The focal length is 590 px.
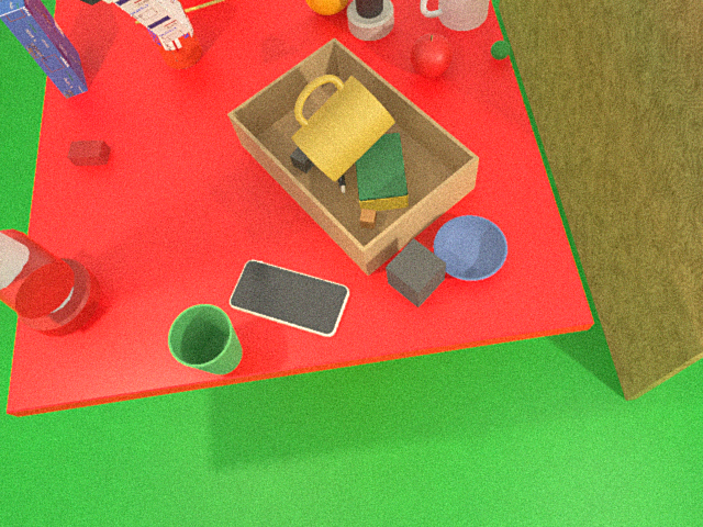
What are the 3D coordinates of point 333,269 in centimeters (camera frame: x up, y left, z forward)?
(-0.8, 2.5, 81.1)

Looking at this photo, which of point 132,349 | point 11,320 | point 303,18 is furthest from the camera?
point 11,320

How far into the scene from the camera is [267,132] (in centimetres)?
91.7

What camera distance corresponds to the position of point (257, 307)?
0.791 metres

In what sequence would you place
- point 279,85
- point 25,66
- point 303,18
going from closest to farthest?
point 279,85, point 303,18, point 25,66

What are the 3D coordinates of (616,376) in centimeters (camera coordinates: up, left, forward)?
(-24.6, -58.1, 129.6)

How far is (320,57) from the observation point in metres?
0.888

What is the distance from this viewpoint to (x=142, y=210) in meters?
0.886

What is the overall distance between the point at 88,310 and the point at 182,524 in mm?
675

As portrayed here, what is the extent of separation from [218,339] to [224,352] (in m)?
0.097

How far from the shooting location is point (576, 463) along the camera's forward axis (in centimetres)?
123.1

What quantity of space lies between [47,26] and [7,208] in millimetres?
926

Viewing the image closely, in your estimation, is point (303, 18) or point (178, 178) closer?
point (178, 178)

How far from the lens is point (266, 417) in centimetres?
134.0

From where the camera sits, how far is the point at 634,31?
3.209 feet

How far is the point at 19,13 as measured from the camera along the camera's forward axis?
843 mm

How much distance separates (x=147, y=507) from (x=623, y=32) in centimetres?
132.8

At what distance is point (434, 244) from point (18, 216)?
4.437 feet

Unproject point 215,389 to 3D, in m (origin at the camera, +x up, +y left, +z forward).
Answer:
(-0.293, 0.316, 1.380)

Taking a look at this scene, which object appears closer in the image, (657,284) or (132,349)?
(132,349)

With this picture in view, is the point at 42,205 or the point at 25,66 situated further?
the point at 25,66

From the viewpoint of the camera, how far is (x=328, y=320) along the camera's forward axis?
0.773 metres

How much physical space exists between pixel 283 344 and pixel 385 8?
566 mm
